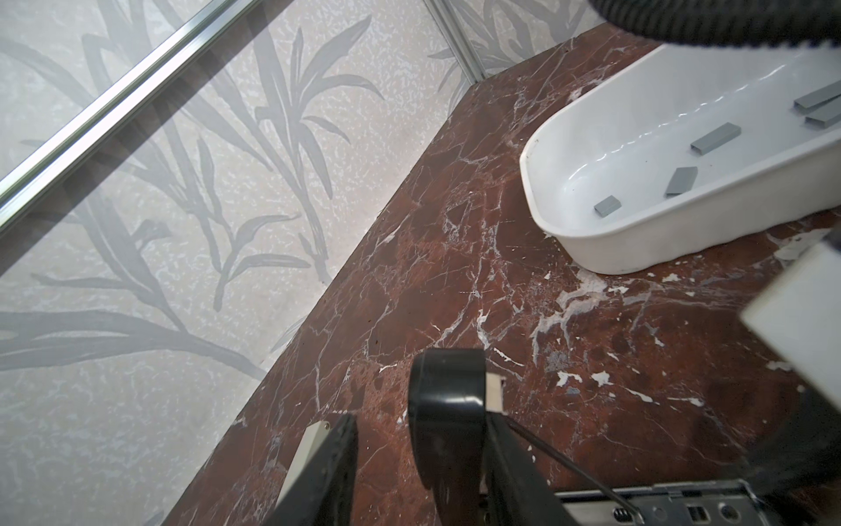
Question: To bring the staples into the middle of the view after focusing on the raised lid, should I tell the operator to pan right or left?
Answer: Right.

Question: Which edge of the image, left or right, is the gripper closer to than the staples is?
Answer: Left.

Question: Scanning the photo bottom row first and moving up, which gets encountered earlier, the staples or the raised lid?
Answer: The raised lid.

